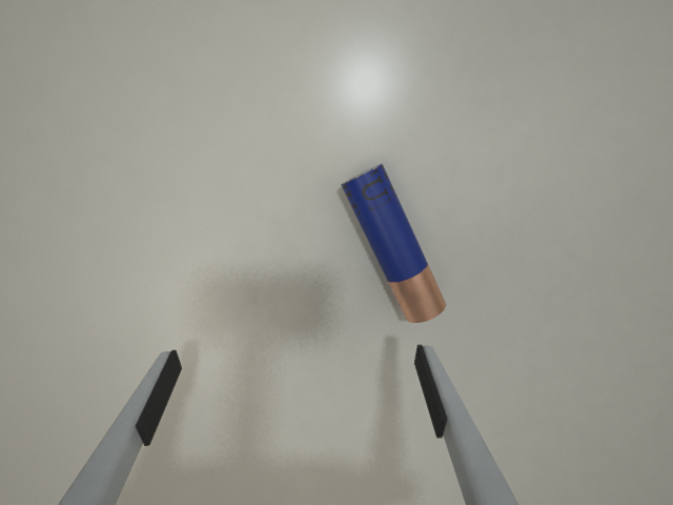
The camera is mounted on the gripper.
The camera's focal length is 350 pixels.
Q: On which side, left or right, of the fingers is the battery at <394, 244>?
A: right
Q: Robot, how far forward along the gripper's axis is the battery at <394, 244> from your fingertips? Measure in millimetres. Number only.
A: 29
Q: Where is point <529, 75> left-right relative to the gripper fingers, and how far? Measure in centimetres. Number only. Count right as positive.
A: +9.3
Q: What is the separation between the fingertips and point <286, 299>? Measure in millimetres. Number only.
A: 39
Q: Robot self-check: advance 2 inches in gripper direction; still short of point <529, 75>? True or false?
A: true
